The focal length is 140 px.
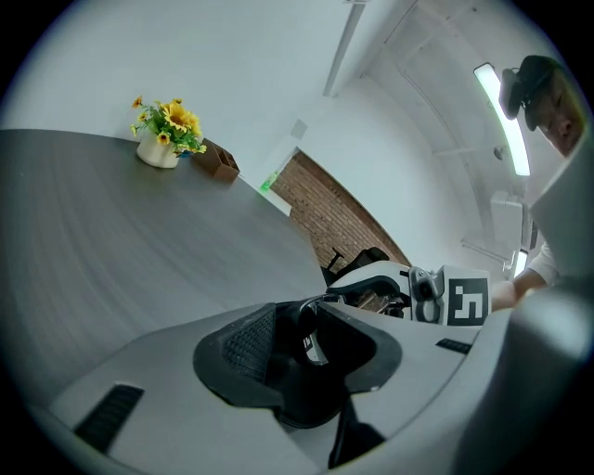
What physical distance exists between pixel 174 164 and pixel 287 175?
168.7 cm

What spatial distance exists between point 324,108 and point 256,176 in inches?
50.10

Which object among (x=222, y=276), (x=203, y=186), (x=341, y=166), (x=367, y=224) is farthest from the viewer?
(x=367, y=224)

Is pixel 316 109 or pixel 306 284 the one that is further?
pixel 316 109

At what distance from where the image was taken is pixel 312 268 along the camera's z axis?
0.507 m

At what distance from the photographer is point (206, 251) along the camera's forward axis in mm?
213

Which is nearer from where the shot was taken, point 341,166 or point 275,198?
point 275,198

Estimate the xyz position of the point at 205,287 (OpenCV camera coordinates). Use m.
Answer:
(-0.118, 0.068, 0.163)

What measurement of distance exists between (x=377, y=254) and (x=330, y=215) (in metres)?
0.851

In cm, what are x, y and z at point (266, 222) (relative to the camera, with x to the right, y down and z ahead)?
(-11.5, -5.8, 57.1)

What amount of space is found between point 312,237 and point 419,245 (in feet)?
6.354

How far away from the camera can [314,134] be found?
1.537 m

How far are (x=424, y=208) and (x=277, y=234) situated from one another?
2586mm

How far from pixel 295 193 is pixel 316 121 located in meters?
0.993

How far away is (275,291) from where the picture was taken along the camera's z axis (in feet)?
0.859

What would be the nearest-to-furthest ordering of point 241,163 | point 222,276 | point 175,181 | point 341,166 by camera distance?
point 222,276
point 175,181
point 241,163
point 341,166

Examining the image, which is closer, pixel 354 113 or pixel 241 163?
pixel 241 163

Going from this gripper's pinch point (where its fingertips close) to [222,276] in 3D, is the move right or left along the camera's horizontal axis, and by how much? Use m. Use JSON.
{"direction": "left", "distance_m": 0.120}

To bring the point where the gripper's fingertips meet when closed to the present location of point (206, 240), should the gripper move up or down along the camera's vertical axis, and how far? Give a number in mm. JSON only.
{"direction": "up", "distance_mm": 45}

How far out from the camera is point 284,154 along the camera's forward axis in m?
1.593

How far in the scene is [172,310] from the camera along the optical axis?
106 mm

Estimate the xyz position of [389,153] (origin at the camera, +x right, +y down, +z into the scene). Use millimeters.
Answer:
(1326, -1162, 1586)

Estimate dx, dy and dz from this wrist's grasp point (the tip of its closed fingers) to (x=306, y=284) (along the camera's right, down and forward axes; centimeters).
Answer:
(2.5, 8.1, 26.8)

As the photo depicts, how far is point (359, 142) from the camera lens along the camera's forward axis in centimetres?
155.8

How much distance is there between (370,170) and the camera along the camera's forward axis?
1.670 m

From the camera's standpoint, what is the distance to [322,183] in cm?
189.7

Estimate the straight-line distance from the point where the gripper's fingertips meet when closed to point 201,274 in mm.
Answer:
153
